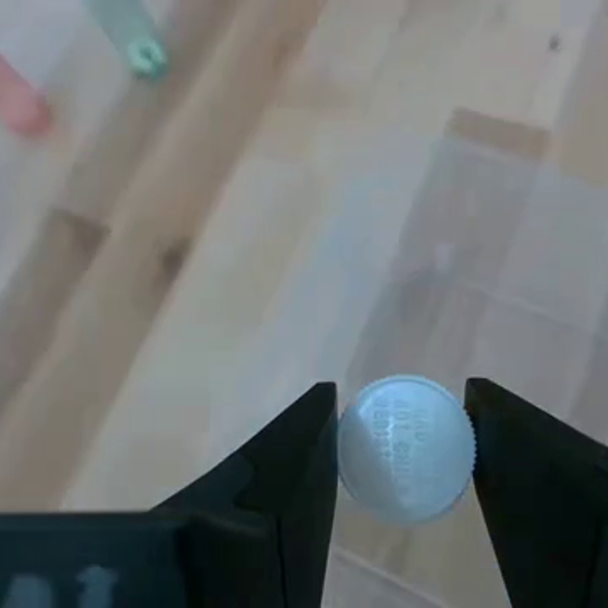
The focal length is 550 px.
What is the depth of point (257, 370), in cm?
23.5
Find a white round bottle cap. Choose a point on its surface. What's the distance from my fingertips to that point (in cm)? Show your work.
Where the fingertips would meet: at (400, 405), depth: about 11.0 cm
White round bottle cap: at (406, 441), depth: about 9.7 cm
Forward = object depth - fingertip depth = 9.7 - 11.0 = -1.3 cm
Right of the fingertips: about 0.0 cm
Down from the fingertips: about 0.4 cm
Straight-line distance = sqrt(forward^2 + right^2 + down^2) = sqrt((-1.3)^2 + 0.0^2 + 0.4^2) = 1.4 cm
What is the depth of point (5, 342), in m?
0.253
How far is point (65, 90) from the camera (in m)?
0.296
